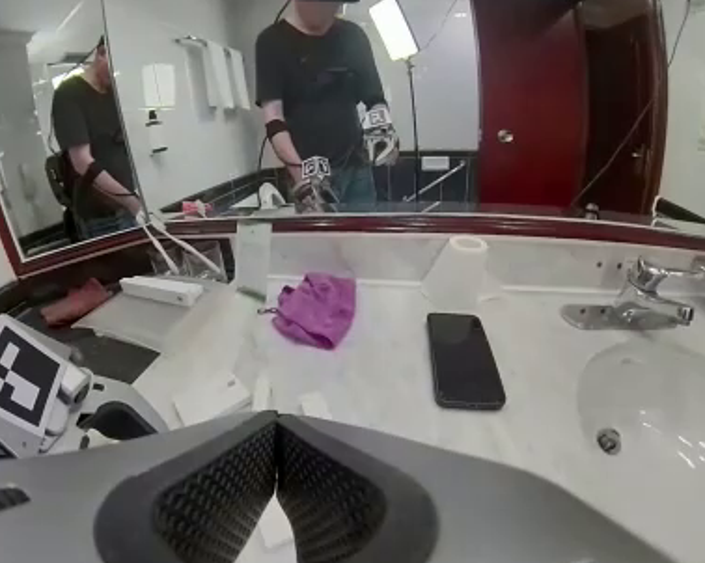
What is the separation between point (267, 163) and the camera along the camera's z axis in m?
1.837

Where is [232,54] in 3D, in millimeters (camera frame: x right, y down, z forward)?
(-603, -1292, 1202)

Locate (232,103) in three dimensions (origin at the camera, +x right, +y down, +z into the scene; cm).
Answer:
(-61.0, -98.5, 126.2)

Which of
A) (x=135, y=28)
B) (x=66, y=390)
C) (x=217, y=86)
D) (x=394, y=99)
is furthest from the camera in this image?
(x=394, y=99)

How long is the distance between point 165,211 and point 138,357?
83.3cm

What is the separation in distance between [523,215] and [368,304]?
1.045 ft

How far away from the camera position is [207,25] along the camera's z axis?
1039mm

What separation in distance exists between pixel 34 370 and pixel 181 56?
1475mm

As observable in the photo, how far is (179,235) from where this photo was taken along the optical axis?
0.559 meters

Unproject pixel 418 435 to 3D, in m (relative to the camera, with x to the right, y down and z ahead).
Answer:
(0.075, 0.160, 0.283)

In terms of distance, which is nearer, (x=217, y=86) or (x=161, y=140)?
(x=161, y=140)

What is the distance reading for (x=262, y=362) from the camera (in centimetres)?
36.8

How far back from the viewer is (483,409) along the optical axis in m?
0.307

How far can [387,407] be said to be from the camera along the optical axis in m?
0.315

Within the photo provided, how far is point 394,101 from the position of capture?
6.406 ft

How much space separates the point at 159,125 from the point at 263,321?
0.916m

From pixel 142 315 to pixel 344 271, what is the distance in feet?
1.257

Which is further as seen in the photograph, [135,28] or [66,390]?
[135,28]

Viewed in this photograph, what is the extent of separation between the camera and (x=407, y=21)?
58.34 inches

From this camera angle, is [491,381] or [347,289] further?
[347,289]

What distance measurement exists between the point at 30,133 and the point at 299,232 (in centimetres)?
187.9

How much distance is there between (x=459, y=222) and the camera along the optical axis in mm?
491

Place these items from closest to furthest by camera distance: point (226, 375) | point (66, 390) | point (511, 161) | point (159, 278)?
1. point (66, 390)
2. point (226, 375)
3. point (159, 278)
4. point (511, 161)
